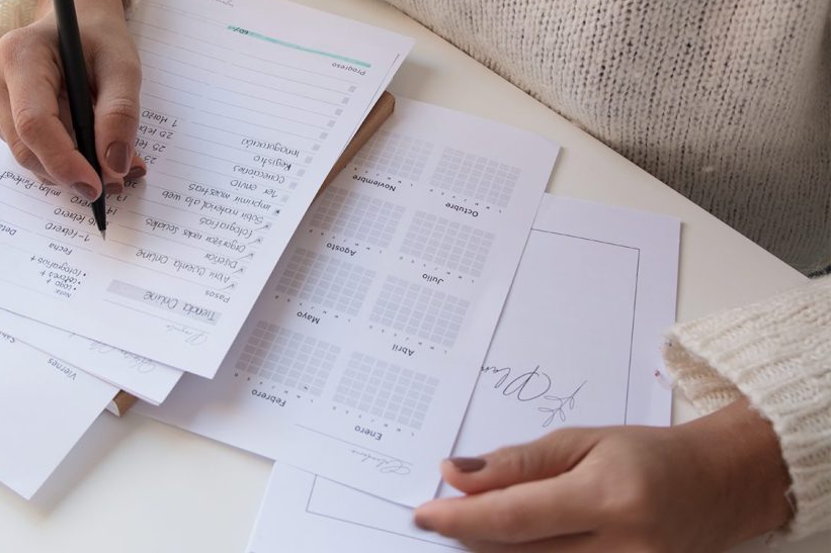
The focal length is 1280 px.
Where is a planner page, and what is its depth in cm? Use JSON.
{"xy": [196, 182], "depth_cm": 74.2}
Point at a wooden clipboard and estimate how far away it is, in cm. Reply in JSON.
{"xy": [341, 163], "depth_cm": 75.7}
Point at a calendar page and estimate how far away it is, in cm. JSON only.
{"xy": [383, 308], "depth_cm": 69.7}
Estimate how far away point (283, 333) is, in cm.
69.0
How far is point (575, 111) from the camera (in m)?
0.775
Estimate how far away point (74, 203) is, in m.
0.739
